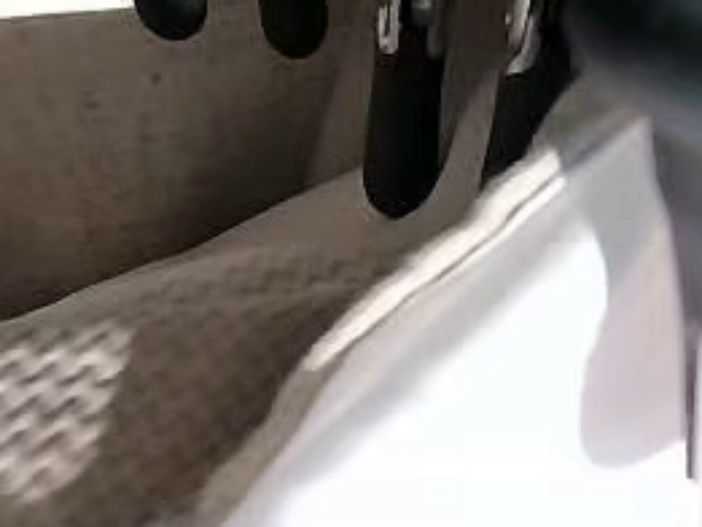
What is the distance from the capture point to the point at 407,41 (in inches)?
4.72

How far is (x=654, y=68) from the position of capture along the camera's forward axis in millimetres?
62

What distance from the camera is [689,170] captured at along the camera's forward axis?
0.221 ft

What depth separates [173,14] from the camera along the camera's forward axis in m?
0.14
